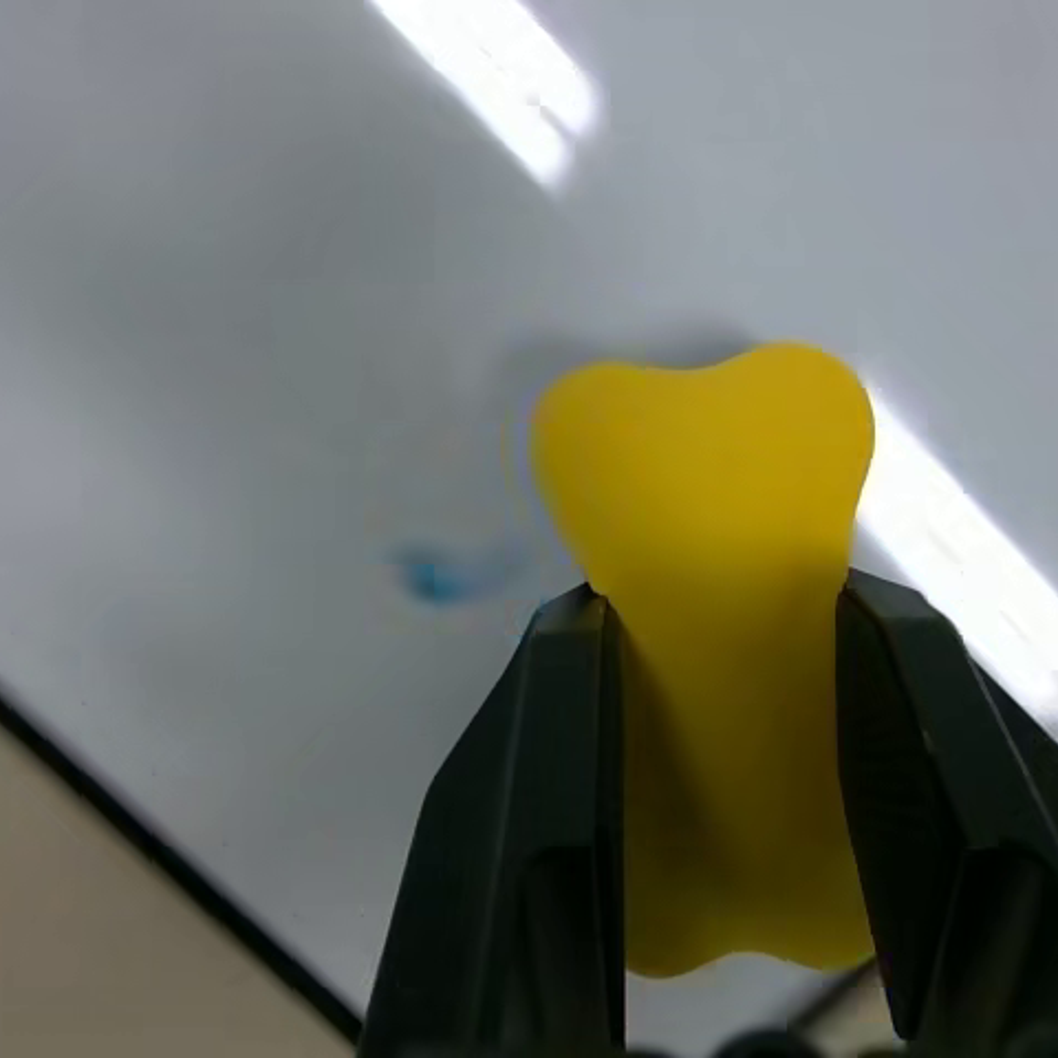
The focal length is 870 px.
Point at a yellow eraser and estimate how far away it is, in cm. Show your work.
Position in the image: (702, 463)
Edge pixels: (700, 369), (724, 955)
Apparent size = sqrt((724 - 700)**2 + (955 - 369)**2) = 586 px
True size ~ 6.2 cm
Distance = focal length * true size / apparent size = 870 * 6.2 / 586 = 9.2 cm
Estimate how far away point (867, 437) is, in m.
0.091
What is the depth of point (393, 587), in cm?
10.5
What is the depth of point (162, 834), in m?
0.106
